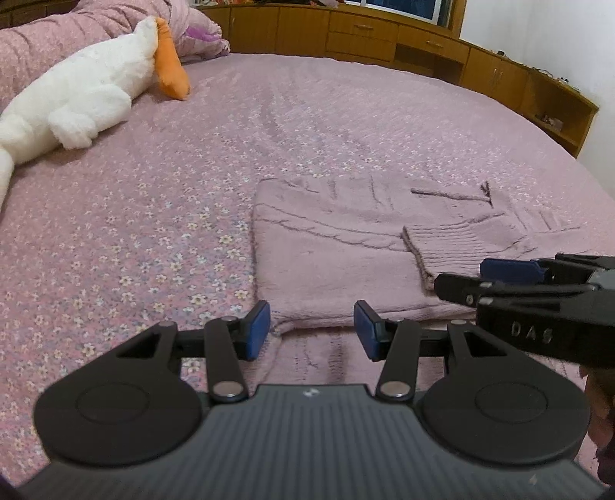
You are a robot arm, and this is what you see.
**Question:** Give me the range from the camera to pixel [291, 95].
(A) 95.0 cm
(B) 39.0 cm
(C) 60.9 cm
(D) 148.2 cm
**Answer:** (C)

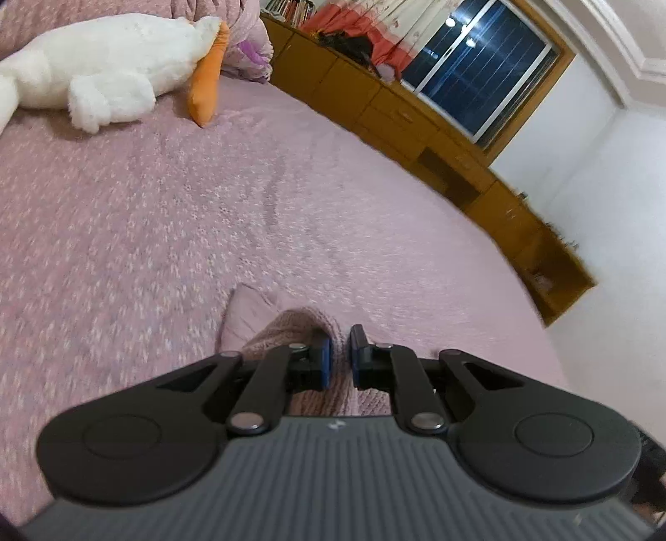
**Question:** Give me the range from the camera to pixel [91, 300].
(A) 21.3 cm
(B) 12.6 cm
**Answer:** (A)

